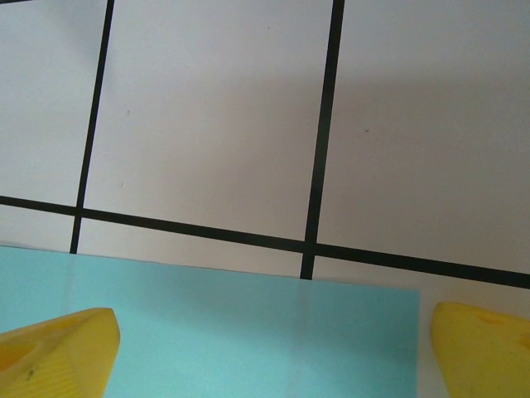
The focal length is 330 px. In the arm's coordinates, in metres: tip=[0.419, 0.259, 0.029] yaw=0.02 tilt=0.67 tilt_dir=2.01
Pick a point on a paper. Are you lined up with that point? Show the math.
Paper: at (248, 340)
Going straight down, the gripper lands at: (286, 313)
Offset right in the picture: about -0.014 m
Offset up in the picture: about -0.010 m
Picture right, in the arm's axes = (cos(yaw), sin(yaw)) = (cos(0.02), sin(0.02)) = (1.000, 0.020)
Picture up, in the arm's axes = (-sin(yaw), cos(yaw)) = (-0.020, 1.000)
Move = offset right * picture right + offset up * picture up = -0.014 * (1.000, 0.020) + (-0.010) * (-0.020, 1.000) = (-0.014, -0.010) m
Target = tip + move = (0.419, 0.259) + (-0.014, -0.010) = (0.405, 0.249) m
Length of the move = sqrt((-0.014)^2 + (-0.010)^2) = 0.017 m
Lined up (within 0.02 m)? 0.017 < 0.02, so yes
